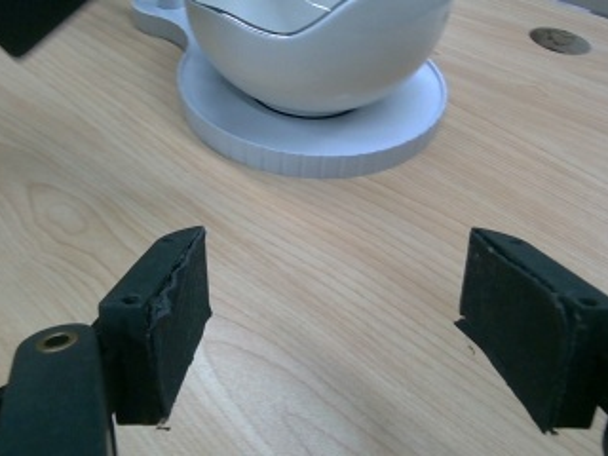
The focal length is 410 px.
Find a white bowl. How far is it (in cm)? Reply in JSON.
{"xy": [316, 56], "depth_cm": 17.4}
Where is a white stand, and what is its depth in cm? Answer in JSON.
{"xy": [348, 145], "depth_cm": 21.5}
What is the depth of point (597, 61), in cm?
32.2
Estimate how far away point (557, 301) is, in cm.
6.7
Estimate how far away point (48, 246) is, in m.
0.179
